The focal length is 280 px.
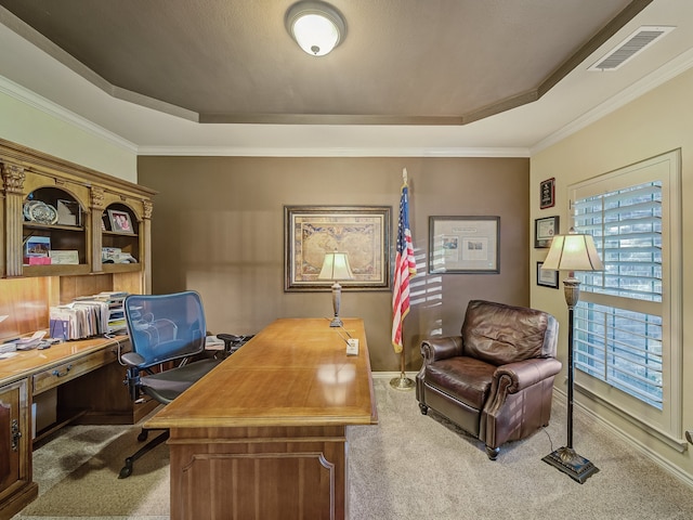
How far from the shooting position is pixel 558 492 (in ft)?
5.42

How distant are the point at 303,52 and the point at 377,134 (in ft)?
3.87

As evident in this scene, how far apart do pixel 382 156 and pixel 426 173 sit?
1.77ft

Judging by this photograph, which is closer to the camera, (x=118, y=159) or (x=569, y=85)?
(x=569, y=85)

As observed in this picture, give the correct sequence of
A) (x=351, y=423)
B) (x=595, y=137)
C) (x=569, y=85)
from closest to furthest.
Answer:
1. (x=351, y=423)
2. (x=569, y=85)
3. (x=595, y=137)

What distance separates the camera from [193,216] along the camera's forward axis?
10.3ft

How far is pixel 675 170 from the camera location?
5.80 feet

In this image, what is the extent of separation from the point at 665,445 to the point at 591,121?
2473 millimetres

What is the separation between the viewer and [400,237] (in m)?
2.94

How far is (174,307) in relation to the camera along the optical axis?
231cm

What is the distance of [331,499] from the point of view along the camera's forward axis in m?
1.09

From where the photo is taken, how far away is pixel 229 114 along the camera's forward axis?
8.22 feet

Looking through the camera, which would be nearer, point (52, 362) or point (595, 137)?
point (52, 362)

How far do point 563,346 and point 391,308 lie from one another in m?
1.72

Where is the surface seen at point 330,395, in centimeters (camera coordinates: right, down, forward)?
(-7, 61, 125)

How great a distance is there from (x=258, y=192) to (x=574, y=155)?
10.5 feet

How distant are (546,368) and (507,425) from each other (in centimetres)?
53

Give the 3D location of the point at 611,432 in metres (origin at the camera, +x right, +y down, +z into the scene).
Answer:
(2.08, 1.36, 2.16)

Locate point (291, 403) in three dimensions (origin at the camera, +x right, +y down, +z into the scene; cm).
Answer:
(-23, 61, 118)

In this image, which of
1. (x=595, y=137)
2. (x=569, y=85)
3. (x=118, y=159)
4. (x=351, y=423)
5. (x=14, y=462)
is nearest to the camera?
(x=351, y=423)

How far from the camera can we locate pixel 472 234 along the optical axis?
10.4ft

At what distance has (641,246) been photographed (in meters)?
1.96

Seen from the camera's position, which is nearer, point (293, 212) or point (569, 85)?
point (569, 85)
